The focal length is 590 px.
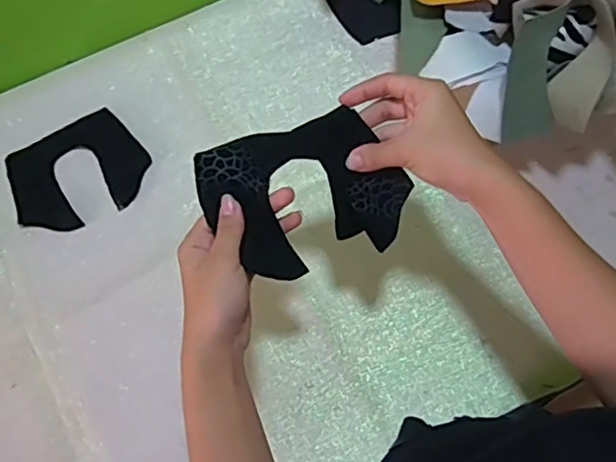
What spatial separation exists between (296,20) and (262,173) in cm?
37.8

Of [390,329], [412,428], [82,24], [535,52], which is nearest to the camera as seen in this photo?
[412,428]

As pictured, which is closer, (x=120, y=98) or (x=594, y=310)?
(x=594, y=310)

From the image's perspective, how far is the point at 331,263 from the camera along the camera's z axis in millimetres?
650

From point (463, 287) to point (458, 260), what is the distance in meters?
0.03

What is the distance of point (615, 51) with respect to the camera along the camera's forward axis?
0.50 meters

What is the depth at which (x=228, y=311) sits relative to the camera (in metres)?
0.42

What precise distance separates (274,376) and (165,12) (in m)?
0.45

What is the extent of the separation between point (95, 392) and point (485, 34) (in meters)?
0.54

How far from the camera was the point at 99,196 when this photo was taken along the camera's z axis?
703 millimetres

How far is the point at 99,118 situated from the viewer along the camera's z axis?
735 millimetres

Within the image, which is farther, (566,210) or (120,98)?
(120,98)

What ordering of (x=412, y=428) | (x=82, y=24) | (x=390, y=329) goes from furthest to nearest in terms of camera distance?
(x=82, y=24) > (x=390, y=329) > (x=412, y=428)

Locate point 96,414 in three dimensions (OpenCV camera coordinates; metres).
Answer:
(-0.211, 0.188, 0.616)

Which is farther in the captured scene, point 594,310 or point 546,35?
point 546,35

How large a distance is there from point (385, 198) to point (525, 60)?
20.7 centimetres

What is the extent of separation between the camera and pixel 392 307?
0.63 meters

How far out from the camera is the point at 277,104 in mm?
726

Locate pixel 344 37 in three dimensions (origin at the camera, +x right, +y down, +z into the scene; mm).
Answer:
(49, -234, 743)

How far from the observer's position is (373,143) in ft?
1.46

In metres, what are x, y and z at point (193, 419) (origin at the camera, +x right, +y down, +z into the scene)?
(-0.075, 0.127, 0.398)

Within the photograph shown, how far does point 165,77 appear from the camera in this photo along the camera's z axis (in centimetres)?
74.0

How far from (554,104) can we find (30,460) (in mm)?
623
